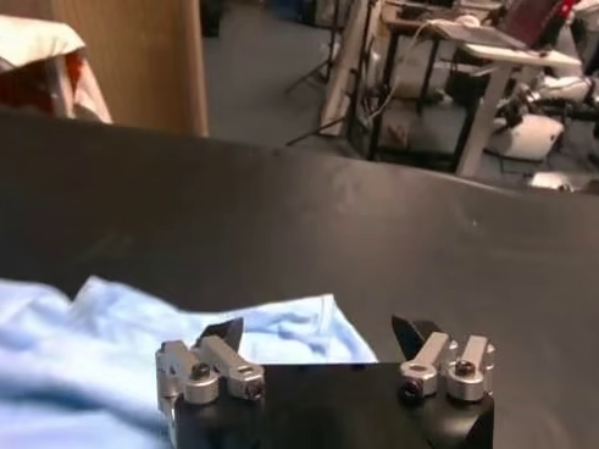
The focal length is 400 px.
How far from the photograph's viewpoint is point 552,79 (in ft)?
5.482

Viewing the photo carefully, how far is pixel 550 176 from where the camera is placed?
6.026 feet

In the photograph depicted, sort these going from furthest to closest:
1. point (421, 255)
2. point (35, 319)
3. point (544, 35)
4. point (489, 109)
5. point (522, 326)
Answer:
point (489, 109) > point (544, 35) > point (421, 255) > point (522, 326) > point (35, 319)

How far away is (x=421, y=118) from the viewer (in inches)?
122.45

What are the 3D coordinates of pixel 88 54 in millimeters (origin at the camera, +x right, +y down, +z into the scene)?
(-885, -713, 1681)

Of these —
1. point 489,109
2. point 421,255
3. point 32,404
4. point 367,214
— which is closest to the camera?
point 32,404

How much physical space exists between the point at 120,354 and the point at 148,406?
43mm

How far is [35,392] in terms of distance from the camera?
23.1 cm

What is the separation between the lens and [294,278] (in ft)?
1.164

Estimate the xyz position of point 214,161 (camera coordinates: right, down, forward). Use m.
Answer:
(-0.109, -0.080, 0.513)

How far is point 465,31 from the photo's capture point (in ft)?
5.016

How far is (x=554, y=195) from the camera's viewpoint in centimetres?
52.1

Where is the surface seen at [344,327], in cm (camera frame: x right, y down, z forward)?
(3.4, 7.7, 29.7)

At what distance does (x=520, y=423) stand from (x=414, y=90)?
3.545 m

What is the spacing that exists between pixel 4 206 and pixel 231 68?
354.4 cm

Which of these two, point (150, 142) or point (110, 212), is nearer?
point (110, 212)

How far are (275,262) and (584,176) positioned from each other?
2.049 m

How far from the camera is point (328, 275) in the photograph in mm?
363

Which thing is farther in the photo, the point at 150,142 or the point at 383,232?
the point at 150,142

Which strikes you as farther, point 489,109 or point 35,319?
point 489,109

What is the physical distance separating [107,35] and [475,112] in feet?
5.948

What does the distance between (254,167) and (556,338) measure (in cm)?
36.4

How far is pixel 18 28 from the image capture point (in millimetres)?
976
